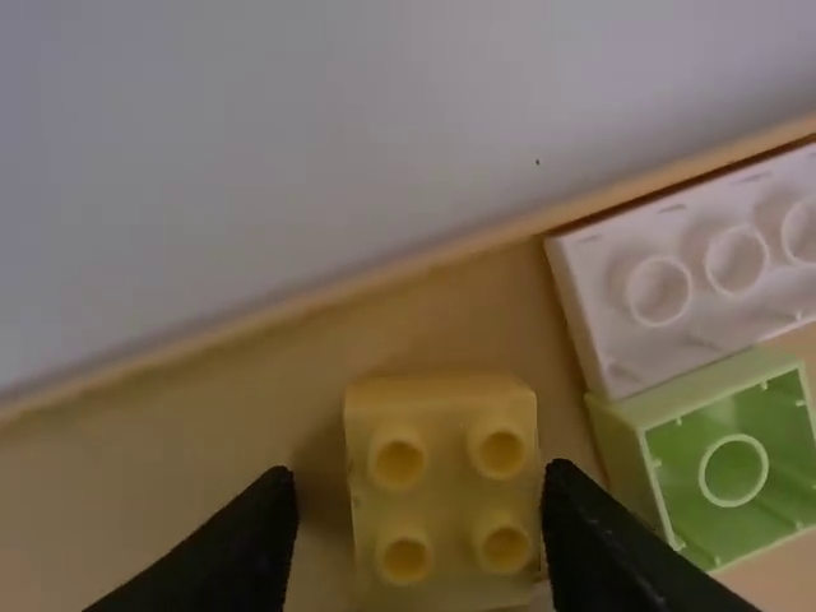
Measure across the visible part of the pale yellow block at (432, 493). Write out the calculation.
Actual span ≈ 3.3 cm
Edge pixels: (351, 497), (540, 489)
Apparent span = sqrt((540 - 351)^2 + (497 - 489)^2) = 189 px
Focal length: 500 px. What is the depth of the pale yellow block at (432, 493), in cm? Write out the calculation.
Depth = focal length * actual span / apparent span = 500 * 3.3 / 189 = 8.7 cm
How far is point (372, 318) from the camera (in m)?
0.10
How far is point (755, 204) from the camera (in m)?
0.10
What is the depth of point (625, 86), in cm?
10.1
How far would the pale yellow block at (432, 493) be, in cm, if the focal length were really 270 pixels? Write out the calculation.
Depth = focal length * actual span / apparent span = 270 * 3.3 / 189 = 4.7 cm
